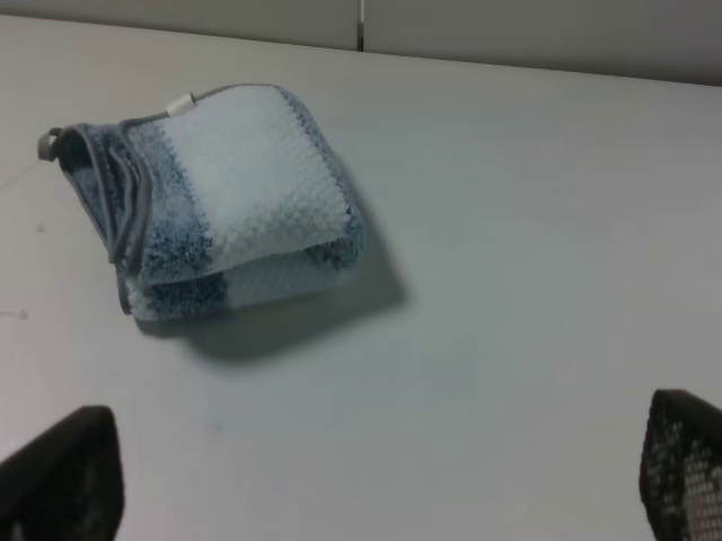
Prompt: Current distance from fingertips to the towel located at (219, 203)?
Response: 319 mm

